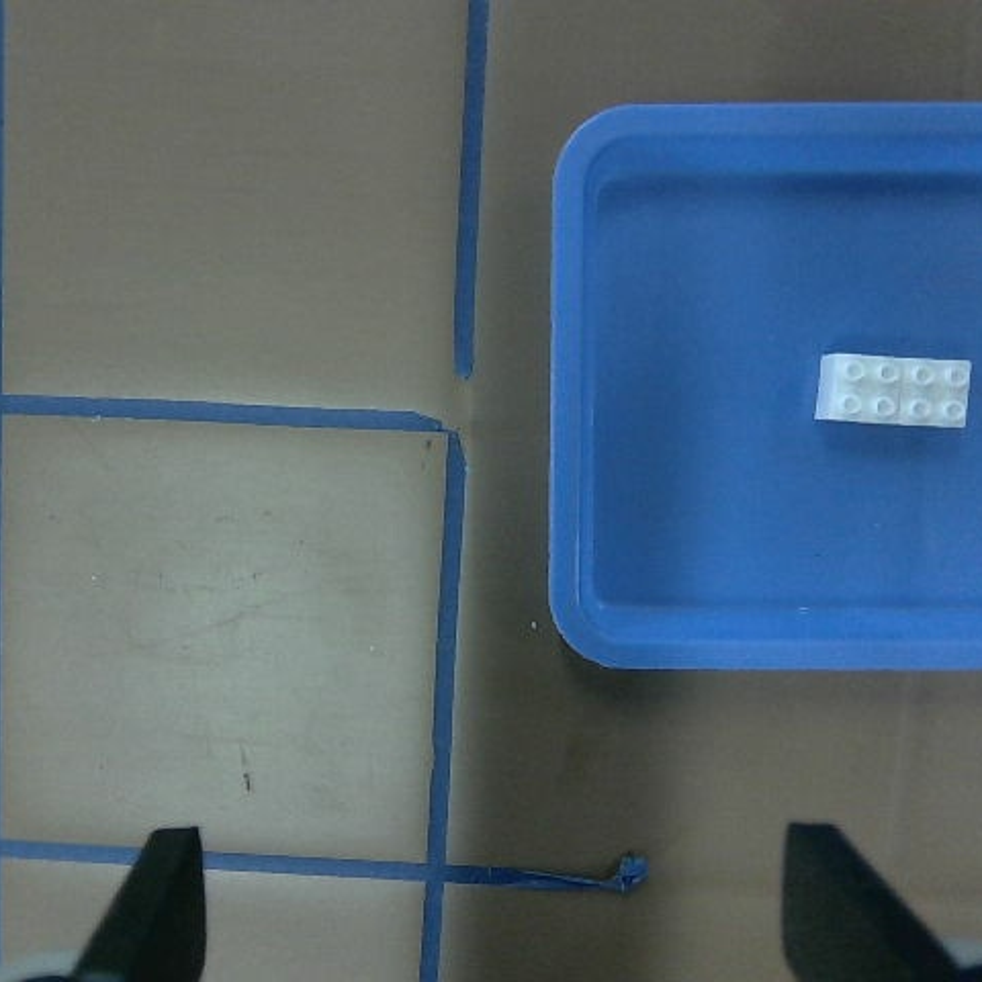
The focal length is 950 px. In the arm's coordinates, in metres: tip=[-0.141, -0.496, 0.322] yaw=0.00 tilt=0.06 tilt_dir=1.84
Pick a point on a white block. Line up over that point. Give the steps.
White block: at (884, 389)
Spot straight below the gripper: (465, 572)
Offset right in the picture ≈ 0.201 m
Offset up in the picture ≈ 0.088 m
Picture right, in the arm's axes = (cos(yaw), sin(yaw)) = (cos(0.00), sin(0.00)) = (1.000, 0.000)
Picture up, in the arm's axes = (-sin(yaw), cos(yaw)) = (0.000, 1.000)
Move = offset right × picture right + offset up × picture up = 0.201 × (1.000, 0.000) + 0.088 × (0.000, 1.000) = (0.201, 0.088) m
Goal = tip + move = (-0.141, -0.496) + (0.201, 0.088) = (0.060, -0.408) m
Distance to move = √(0.201² + 0.088²) = 0.219 m
Lined up already (within 0.02 m)? 0.219 ≥ 0.02, so no
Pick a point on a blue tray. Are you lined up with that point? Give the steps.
Blue tray: at (739, 244)
Spot straight below the gripper: (465, 572)
Offset right in the picture ≈ 0.138 m
Offset up in the picture ≈ 0.162 m
Picture right, in the arm's axes = (cos(yaw), sin(yaw)) = (cos(0.00), sin(0.00)) = (1.000, 0.000)
Picture up, in the arm's axes = (-sin(yaw), cos(yaw)) = (0.000, 1.000)
Move = offset right × picture right + offset up × picture up = 0.138 × (1.000, 0.000) + 0.162 × (0.000, 1.000) = (0.138, 0.162) m
Goal = tip + move = (-0.141, -0.496) + (0.138, 0.162) = (-0.003, -0.334) m
Distance to move = √(0.138² + 0.162²) = 0.213 m
Lined up (within 0.02 m)? 0.213 ≥ 0.02, so no
